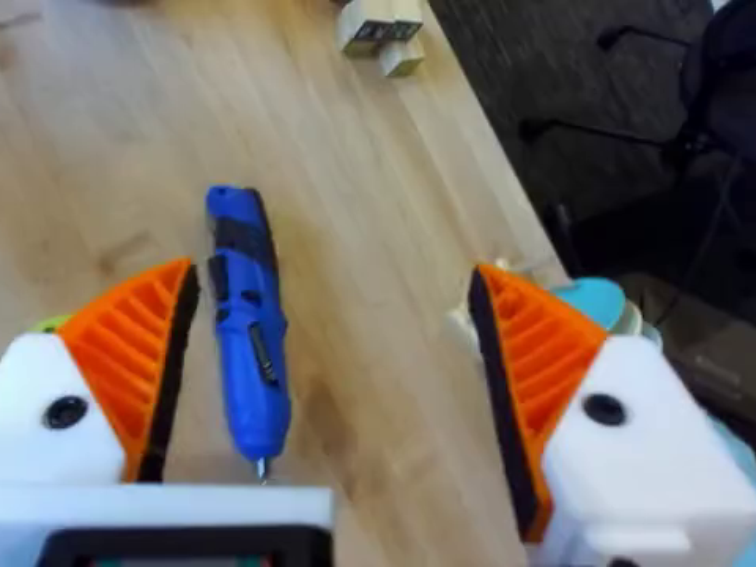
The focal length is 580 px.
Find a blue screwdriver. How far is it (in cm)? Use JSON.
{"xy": [251, 325], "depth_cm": 40.8}
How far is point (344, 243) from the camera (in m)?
0.501
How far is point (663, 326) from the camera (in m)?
1.624
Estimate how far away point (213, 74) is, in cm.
49.0
